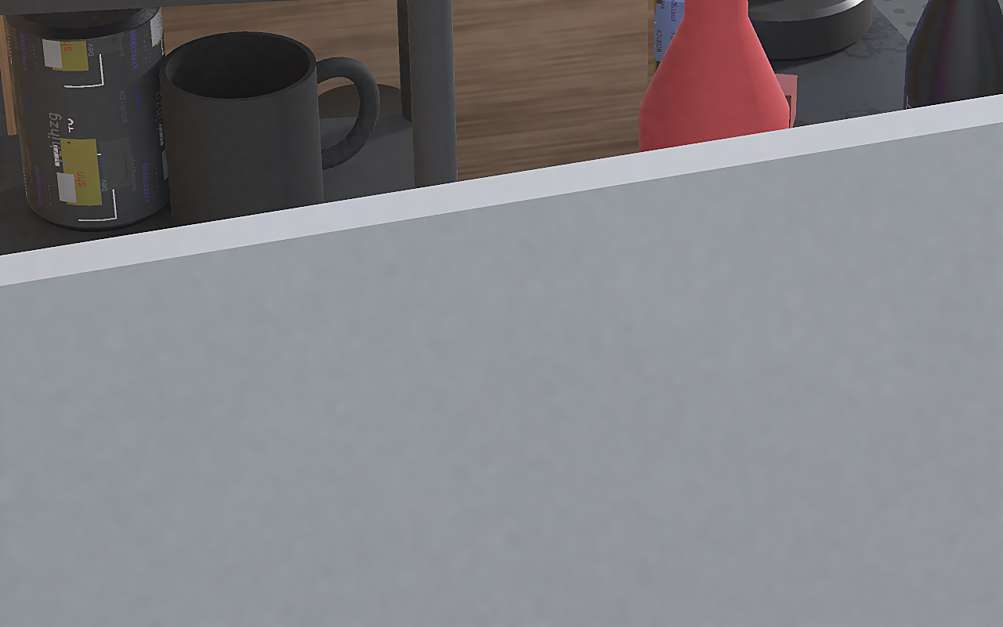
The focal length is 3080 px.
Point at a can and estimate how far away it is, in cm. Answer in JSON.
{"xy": [91, 115], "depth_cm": 146.7}
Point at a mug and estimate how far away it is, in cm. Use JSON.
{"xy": [252, 133], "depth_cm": 145.0}
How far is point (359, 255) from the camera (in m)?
1.05
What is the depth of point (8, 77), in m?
1.74
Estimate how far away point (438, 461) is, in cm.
109.8
